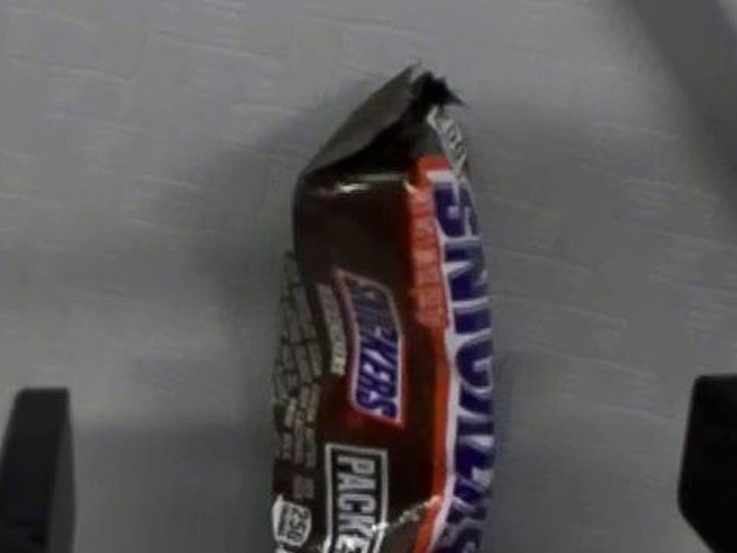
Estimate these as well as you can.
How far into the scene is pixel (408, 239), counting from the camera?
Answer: 172 millimeters
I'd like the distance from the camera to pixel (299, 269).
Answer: 181 millimeters
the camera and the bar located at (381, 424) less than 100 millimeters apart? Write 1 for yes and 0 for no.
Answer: 0
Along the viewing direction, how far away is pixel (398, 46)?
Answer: 193 millimeters
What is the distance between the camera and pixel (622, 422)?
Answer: 214 millimeters
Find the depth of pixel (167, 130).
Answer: 198 millimeters
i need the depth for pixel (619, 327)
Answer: 208 millimeters
